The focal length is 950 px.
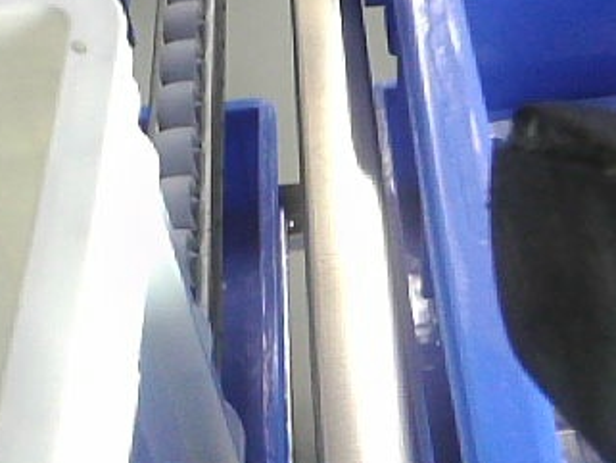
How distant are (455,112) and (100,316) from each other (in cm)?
12.2

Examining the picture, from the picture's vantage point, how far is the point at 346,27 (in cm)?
52.6

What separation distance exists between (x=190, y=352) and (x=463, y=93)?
0.478ft

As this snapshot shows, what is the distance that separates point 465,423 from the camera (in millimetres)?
222

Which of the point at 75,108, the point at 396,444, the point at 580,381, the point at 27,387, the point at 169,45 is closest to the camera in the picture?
the point at 580,381

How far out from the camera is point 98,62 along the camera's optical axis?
24.5cm

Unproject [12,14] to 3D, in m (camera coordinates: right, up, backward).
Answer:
(-0.082, 0.060, -0.260)

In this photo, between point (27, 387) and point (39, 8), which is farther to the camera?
point (39, 8)

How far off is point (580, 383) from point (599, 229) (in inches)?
0.85

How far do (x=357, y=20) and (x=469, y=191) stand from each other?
0.296 metres

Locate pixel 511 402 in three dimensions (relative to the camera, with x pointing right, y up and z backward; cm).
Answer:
(4.6, -3.9, -22.1)

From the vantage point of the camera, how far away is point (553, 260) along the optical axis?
11.1 centimetres

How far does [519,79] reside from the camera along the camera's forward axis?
59.4 cm

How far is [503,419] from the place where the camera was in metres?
0.220

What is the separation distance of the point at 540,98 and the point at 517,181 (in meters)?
0.473

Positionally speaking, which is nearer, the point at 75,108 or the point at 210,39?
the point at 75,108

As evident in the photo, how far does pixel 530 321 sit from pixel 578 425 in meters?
0.013

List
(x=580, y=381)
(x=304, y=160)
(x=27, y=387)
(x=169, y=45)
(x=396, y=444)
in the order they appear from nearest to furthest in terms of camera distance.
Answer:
(x=580, y=381), (x=27, y=387), (x=396, y=444), (x=304, y=160), (x=169, y=45)

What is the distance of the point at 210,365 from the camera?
0.401m

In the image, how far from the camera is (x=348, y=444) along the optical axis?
378 mm

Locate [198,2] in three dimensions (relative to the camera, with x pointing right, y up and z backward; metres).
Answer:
(-0.071, 0.148, -0.615)

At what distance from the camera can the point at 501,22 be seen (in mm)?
558
